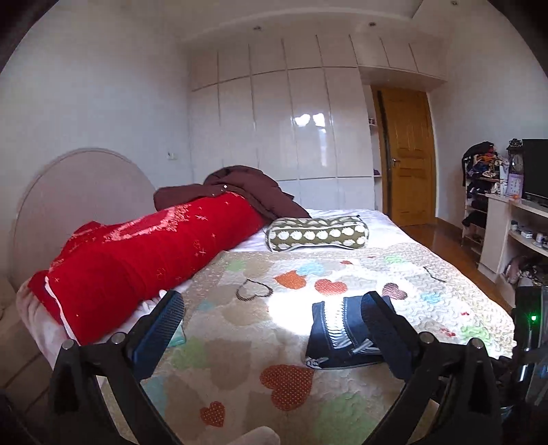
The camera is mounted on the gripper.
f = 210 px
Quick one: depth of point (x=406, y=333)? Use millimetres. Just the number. 66
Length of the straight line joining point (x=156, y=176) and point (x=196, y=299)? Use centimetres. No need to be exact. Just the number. 171
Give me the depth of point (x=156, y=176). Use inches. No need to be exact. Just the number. 70
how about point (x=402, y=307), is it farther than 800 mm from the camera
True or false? false
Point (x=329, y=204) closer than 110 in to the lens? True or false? true
